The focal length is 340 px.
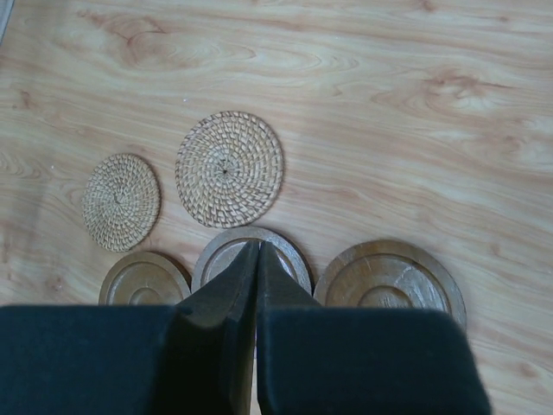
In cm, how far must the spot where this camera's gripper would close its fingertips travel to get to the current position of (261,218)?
14.8

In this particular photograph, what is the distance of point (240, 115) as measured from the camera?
12.05 inches

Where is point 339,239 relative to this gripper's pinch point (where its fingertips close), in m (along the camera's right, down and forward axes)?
(0.059, 0.009, 0.124)

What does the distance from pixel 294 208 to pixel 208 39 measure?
18.6 centimetres

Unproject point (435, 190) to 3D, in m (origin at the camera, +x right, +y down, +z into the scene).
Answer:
(0.122, -0.011, 0.252)

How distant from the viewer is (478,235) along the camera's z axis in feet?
0.789

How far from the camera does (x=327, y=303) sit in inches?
10.40

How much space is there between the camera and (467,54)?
25.1 centimetres

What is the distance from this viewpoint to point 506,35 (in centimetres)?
24.4

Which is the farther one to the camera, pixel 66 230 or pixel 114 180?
pixel 66 230

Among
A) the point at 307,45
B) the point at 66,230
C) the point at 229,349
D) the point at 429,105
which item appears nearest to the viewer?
the point at 229,349

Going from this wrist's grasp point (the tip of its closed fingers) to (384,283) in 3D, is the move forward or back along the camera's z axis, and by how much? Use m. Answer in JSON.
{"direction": "forward", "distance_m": 0.104}

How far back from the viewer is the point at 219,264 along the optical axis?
0.298m

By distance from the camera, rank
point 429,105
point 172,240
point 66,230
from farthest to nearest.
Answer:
point 66,230 > point 172,240 > point 429,105

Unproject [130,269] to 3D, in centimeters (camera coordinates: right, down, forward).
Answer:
(-14.1, 6.3, 32.9)

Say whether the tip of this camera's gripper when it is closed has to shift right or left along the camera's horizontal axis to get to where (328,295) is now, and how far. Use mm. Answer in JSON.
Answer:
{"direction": "right", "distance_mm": 50}

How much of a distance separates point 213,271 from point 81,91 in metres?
0.257

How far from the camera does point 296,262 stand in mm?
274

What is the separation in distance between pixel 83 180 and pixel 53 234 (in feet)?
0.238

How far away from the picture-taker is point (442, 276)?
0.782 ft

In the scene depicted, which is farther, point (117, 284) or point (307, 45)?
point (117, 284)

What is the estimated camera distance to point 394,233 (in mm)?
260

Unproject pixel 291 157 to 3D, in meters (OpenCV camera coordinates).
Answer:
(0.015, -0.041, 0.290)

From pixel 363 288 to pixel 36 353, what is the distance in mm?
249

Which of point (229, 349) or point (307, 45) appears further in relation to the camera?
point (307, 45)

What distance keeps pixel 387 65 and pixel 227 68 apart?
0.144 metres

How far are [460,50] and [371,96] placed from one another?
0.235 feet
